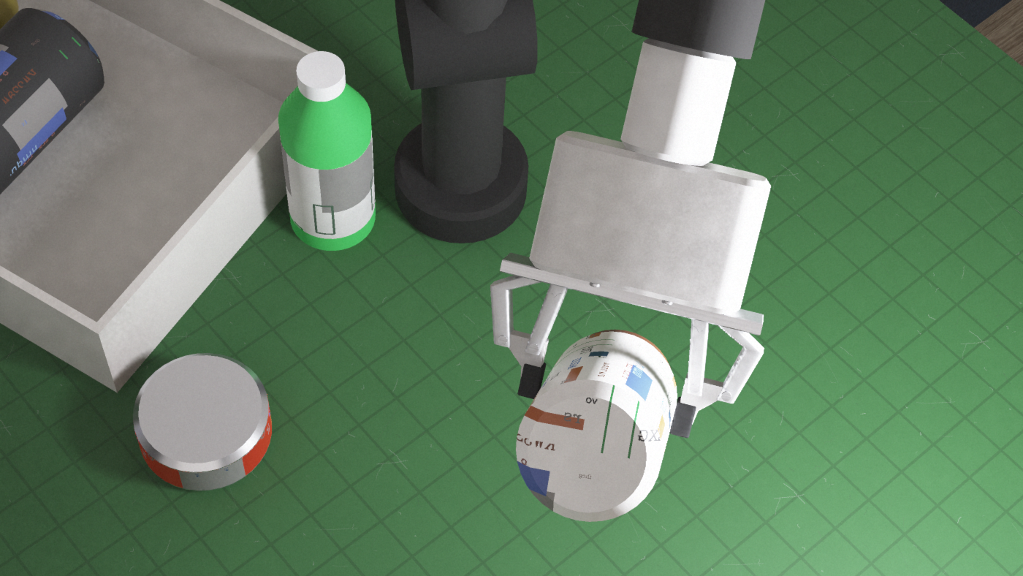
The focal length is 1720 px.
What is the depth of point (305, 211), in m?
1.161
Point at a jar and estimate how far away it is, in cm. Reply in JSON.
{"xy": [598, 427], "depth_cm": 74.6}
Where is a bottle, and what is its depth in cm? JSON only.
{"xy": [327, 156], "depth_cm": 110.2}
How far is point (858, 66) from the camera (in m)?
1.301
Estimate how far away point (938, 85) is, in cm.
129.5
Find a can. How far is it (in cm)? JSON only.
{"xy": [202, 422], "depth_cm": 108.0}
